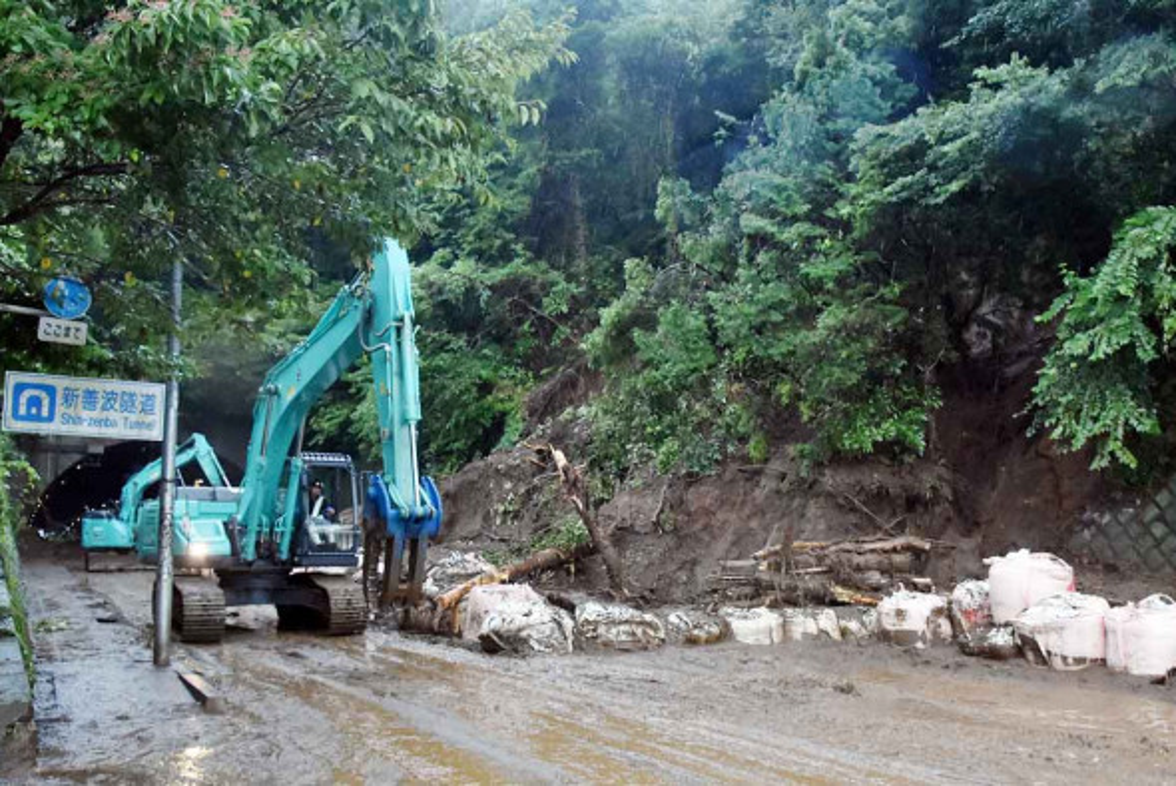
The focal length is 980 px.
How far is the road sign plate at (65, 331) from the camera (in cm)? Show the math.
Edges: (37, 327), (87, 334)
True size ~ 36.1 cm
Size in pixels = sqrt((87 - 37)**2 + (334 - 327)**2) = 50 px
Distance = focal length * true size / size in pixels = 980 * 36.1 / 50 = 707.6 cm
